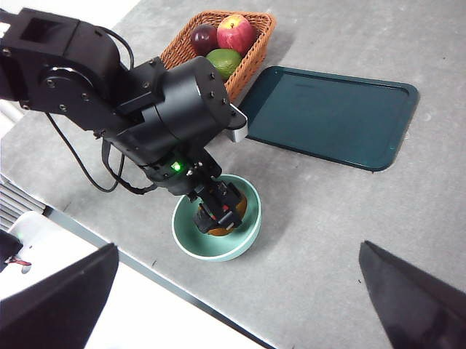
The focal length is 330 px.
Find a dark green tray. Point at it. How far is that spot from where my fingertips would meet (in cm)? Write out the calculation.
Where the fingertips would meet: pixel (241, 252), depth ≈ 12.3 cm
Dark green tray: pixel (332, 116), depth ≈ 51.3 cm
Forward = object depth − fingertip depth = 51.3 − 12.3 = 39.0 cm
Right of the fingertips ≈ 14.5 cm
Down from the fingertips ≈ -11.9 cm
Straight-line distance = √(forward² + right² + down²) = √(39.0² + 14.5² + (-11.9)²) = 43.3 cm
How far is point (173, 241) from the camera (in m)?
0.475
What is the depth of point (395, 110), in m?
0.484
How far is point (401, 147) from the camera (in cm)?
45.4
